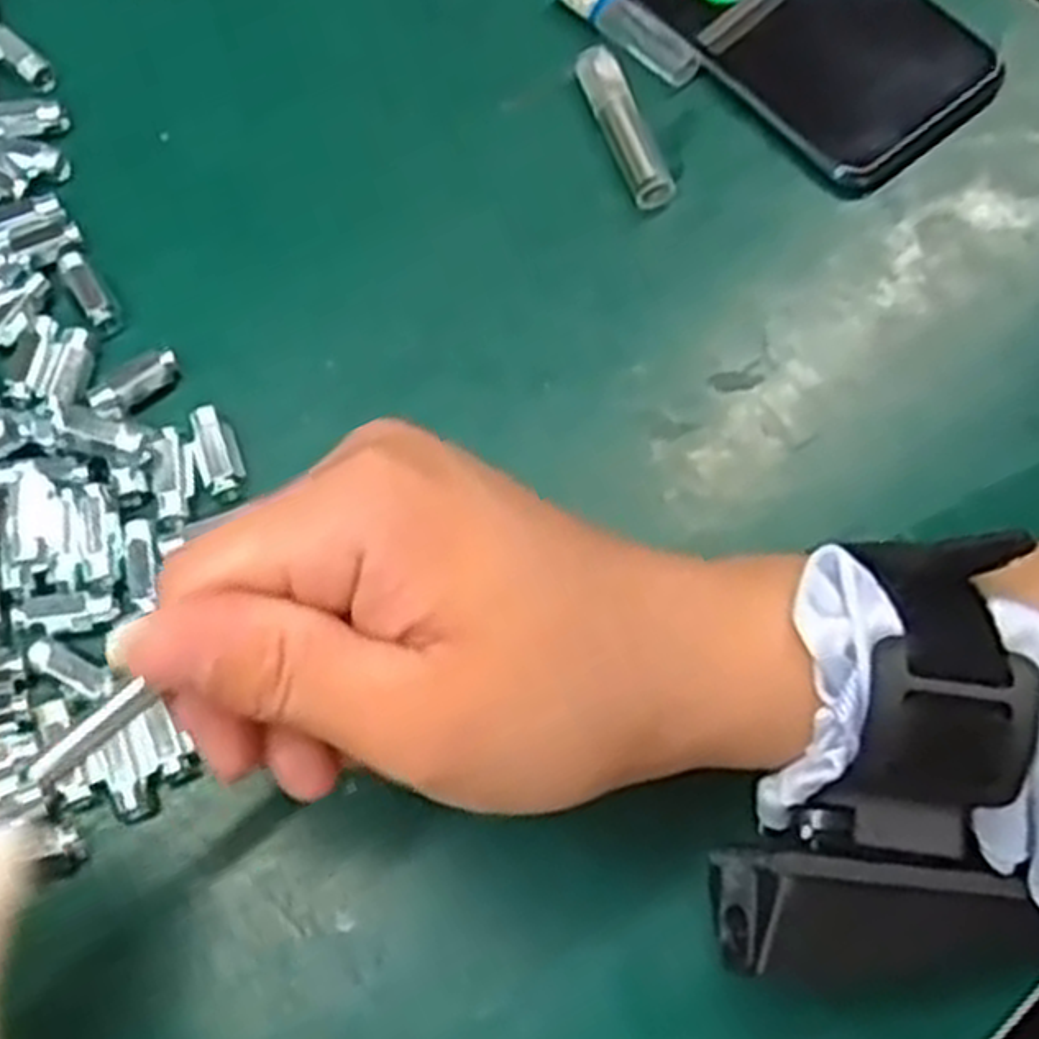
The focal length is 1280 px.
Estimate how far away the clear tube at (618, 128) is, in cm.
40.6
